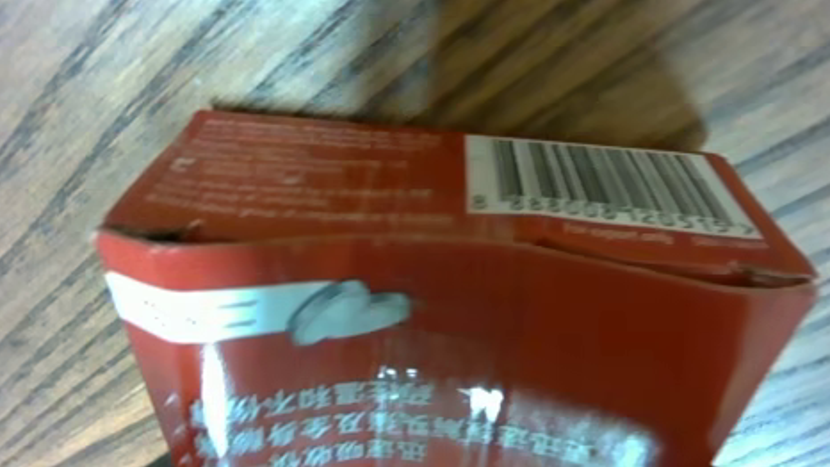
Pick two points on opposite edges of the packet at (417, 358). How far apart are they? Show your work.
Actual size: about 6.3 cm
Edge pixels: (129, 333), (756, 388)
Size in pixels = sqrt((756 - 129)^2 + (388 - 333)^2) = 629 px
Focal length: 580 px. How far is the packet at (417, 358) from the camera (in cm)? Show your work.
Depth = focal length * actual size / size in pixels = 580 * 6.3 / 629 = 5.8 cm
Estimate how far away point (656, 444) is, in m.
0.059
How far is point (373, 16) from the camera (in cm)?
7.1
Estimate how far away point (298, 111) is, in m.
0.078
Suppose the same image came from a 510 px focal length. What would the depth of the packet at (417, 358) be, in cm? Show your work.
Depth = focal length * actual size / size in pixels = 510 * 6.3 / 629 = 5.1 cm
